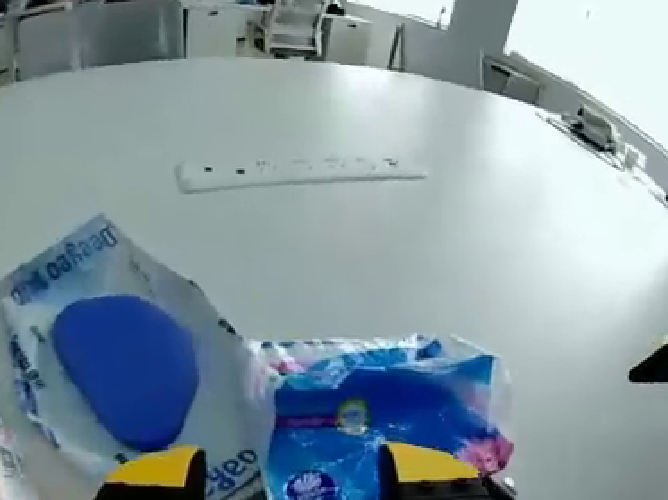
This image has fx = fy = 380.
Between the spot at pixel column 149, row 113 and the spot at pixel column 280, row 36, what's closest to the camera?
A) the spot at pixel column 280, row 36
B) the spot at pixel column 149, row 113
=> B
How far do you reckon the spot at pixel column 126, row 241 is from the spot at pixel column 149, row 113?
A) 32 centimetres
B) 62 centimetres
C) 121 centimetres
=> A
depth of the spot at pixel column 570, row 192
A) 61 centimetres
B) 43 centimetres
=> A
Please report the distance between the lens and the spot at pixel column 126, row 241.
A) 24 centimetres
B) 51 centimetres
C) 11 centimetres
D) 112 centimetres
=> A
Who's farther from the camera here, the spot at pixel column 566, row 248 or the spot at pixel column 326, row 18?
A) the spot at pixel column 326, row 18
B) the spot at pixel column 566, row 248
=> A
